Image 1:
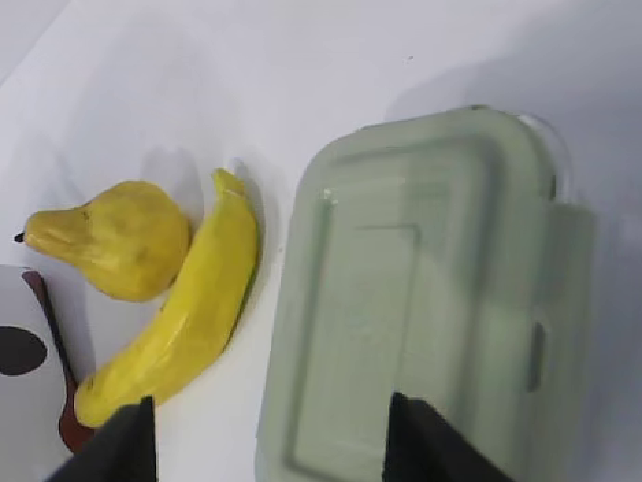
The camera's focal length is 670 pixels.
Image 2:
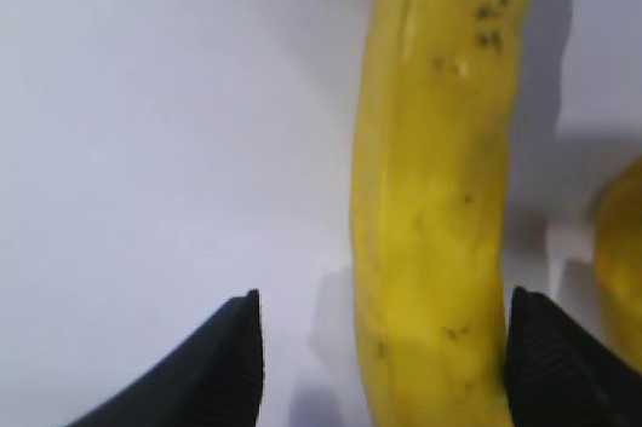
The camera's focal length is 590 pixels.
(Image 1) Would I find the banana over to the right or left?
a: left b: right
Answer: a
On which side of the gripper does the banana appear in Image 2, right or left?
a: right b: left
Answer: a
